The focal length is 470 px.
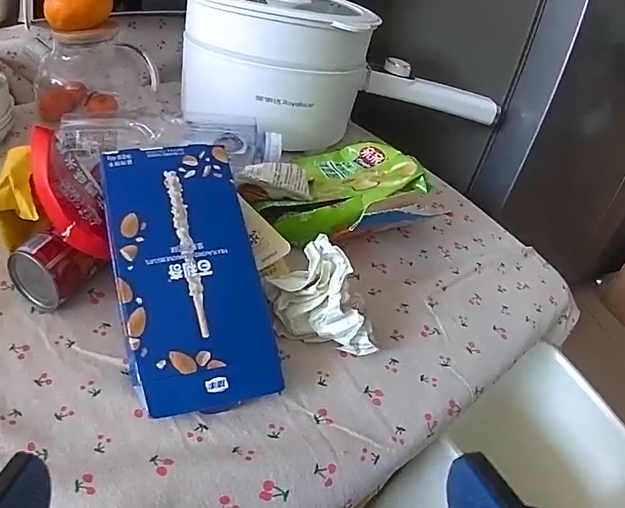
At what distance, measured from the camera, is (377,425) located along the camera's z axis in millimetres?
299

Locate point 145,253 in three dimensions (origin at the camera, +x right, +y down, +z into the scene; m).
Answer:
(-0.104, -0.002, 0.285)

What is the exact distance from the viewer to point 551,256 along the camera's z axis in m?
0.903

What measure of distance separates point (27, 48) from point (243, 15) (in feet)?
1.003

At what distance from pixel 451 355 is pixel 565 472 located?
0.295 metres

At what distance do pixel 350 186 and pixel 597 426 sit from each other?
38.7 centimetres

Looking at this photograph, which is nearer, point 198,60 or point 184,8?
point 198,60

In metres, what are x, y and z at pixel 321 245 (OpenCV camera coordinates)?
(0.006, -0.006, 0.330)

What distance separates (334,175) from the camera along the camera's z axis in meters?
0.486

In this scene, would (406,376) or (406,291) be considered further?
(406,291)

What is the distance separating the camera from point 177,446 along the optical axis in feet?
0.827

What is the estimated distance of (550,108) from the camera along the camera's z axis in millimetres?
587

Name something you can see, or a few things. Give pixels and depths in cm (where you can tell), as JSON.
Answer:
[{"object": "empty white bin", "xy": [514, 479]}, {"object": "crumpled white tissue", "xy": [325, 299], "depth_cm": 33.0}, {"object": "blue snack box", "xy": [191, 279], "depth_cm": 29.1}, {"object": "red-and-yellow bag", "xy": [45, 179], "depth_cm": 27.2}, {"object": "red can", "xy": [48, 275], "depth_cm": 27.9}, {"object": "white electric pot", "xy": [275, 64], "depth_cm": 47.2}]

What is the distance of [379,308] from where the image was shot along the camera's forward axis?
15.40 inches

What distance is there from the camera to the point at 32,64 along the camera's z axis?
1.825 feet

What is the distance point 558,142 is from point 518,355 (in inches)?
16.17

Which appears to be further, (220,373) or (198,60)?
(198,60)

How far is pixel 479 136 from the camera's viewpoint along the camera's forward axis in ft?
2.313
